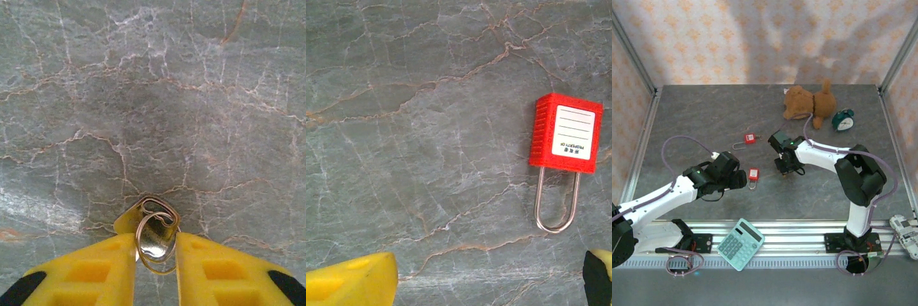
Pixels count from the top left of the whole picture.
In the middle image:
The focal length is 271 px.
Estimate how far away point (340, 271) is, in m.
0.08
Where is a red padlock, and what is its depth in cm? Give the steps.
Position in the image: (564, 134)
Edge pixels: (552, 233), (570, 96)
Apparent size = sqrt((570 - 552)**2 + (233 - 96)**2) = 138 px
Real size ~ 8.7 cm
Distance from the camera = focal length * real size / apparent size = 271 * 8.7 / 138 = 17.1 cm
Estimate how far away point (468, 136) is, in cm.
17.0
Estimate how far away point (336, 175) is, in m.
0.15
